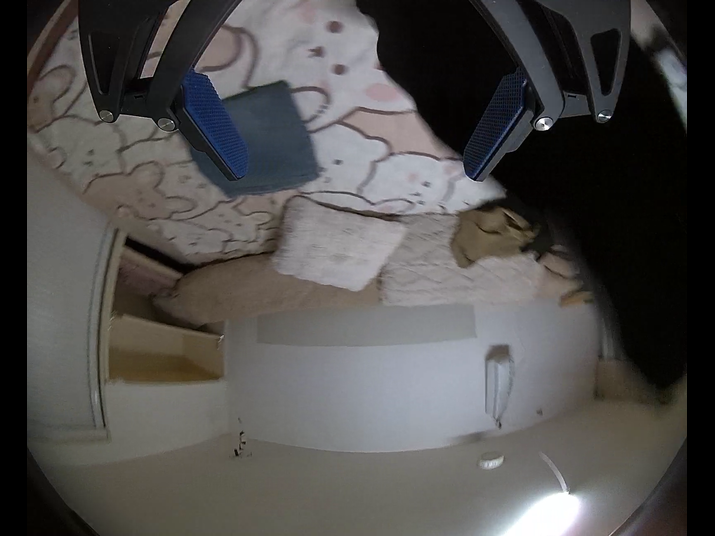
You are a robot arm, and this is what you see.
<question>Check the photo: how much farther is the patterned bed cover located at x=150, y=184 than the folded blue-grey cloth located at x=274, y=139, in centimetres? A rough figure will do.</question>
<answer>Looks like 9 centimeters.</answer>
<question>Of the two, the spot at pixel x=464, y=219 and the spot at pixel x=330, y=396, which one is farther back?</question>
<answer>The spot at pixel x=330, y=396 lies farther out.</answer>
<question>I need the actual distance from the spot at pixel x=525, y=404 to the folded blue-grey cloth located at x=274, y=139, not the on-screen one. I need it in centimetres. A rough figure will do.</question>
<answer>Best guess: 158 centimeters.</answer>
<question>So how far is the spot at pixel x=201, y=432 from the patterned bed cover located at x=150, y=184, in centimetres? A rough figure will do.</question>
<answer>Around 126 centimeters, point to point.</answer>
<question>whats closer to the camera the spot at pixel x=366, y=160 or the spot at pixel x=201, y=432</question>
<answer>The spot at pixel x=366, y=160, it seems.</answer>
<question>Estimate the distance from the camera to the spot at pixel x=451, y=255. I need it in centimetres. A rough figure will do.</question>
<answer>Somewhere near 87 centimeters.</answer>
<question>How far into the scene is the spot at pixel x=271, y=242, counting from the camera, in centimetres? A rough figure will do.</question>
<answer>Its depth is about 98 centimeters.</answer>
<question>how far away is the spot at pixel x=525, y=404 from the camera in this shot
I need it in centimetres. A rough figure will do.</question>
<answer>It's 96 centimeters away.</answer>
